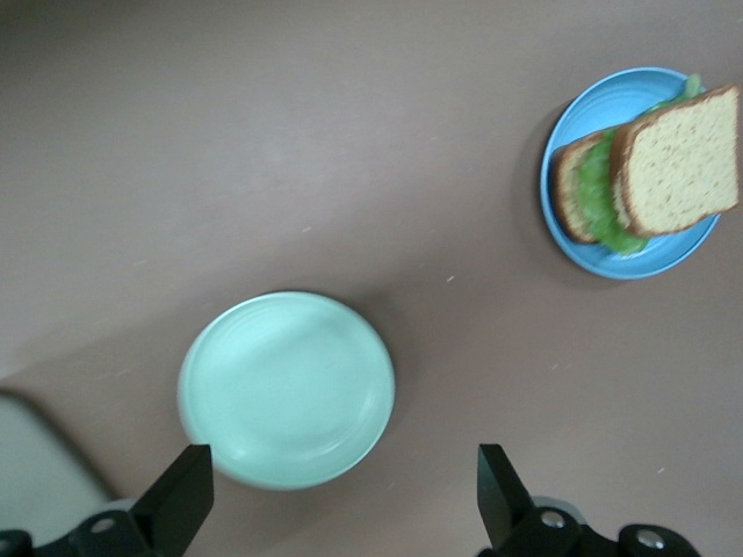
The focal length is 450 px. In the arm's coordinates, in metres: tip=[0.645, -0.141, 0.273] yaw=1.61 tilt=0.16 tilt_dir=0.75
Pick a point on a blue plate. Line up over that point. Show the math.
Blue plate: pixel (622, 95)
Spot straight below the gripper: (333, 287)
Error right in the image ≈ 0.287 m
Error up in the image ≈ 0.178 m
Image right, in the arm's axes = (cos(yaw), sin(yaw)) = (cos(1.61), sin(1.61)) = (-0.039, 0.999)
Image up, in the arm's axes = (-sin(yaw), cos(yaw)) = (-0.999, -0.039)
Move = error right × image right + error up × image up = 0.287 × (-0.039, 0.999) + 0.178 × (-0.999, -0.039) = (-0.189, 0.280) m
Target = tip + move = (0.645, -0.141) + (-0.189, 0.280) = (0.456, 0.139) m
Length of the move = √((-0.189)² + 0.280²) = 0.338 m
Lined up already (within 0.02 m)? 0.338 ≥ 0.02, so no
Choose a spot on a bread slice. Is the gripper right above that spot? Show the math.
Bread slice: pixel (675, 173)
Spot straight below the gripper: (333, 287)
Error right in the image ≈ 0.299 m
Error up in the image ≈ 0.102 m
Image right, in the arm's axes = (cos(yaw), sin(yaw)) = (cos(1.61), sin(1.61)) = (-0.039, 0.999)
Image up, in the arm's axes = (-sin(yaw), cos(yaw)) = (-0.999, -0.039)
Move = error right × image right + error up × image up = 0.299 × (-0.039, 0.999) + 0.102 × (-0.999, -0.039) = (-0.114, 0.295) m
Target = tip + move = (0.645, -0.141) + (-0.114, 0.295) = (0.531, 0.154) m
Length of the move = √((-0.114)² + 0.295²) = 0.316 m
Lined up (within 0.02 m)? 0.316 ≥ 0.02, so no
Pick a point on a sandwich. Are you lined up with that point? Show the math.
Sandwich: pixel (639, 180)
Spot straight below the gripper: (333, 287)
Error right in the image ≈ 0.258 m
Error up in the image ≈ 0.097 m
Image right, in the arm's axes = (cos(yaw), sin(yaw)) = (cos(1.61), sin(1.61)) = (-0.039, 0.999)
Image up, in the arm's axes = (-sin(yaw), cos(yaw)) = (-0.999, -0.039)
Move = error right × image right + error up × image up = 0.258 × (-0.039, 0.999) + 0.097 × (-0.999, -0.039) = (-0.107, 0.254) m
Target = tip + move = (0.645, -0.141) + (-0.107, 0.254) = (0.538, 0.113) m
Length of the move = √((-0.107)² + 0.254²) = 0.276 m
Lined up (within 0.02 m)? 0.276 ≥ 0.02, so no
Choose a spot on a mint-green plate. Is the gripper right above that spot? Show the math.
Mint-green plate: pixel (287, 383)
Spot straight below the gripper: (333, 287)
Error right in the image ≈ -0.050 m
Error up in the image ≈ -0.093 m
Image right, in the arm's axes = (cos(yaw), sin(yaw)) = (cos(1.61), sin(1.61)) = (-0.039, 0.999)
Image up, in the arm's axes = (-sin(yaw), cos(yaw)) = (-0.999, -0.039)
Move = error right × image right + error up × image up = -0.050 × (-0.039, 0.999) + (-0.093) × (-0.999, -0.039) = (0.095, -0.046) m
Target = tip + move = (0.645, -0.141) + (0.095, -0.046) = (0.740, -0.187) m
Length of the move = √(0.095² + (-0.046)²) = 0.106 m
Lined up (within 0.02 m)? 0.106 ≥ 0.02, so no
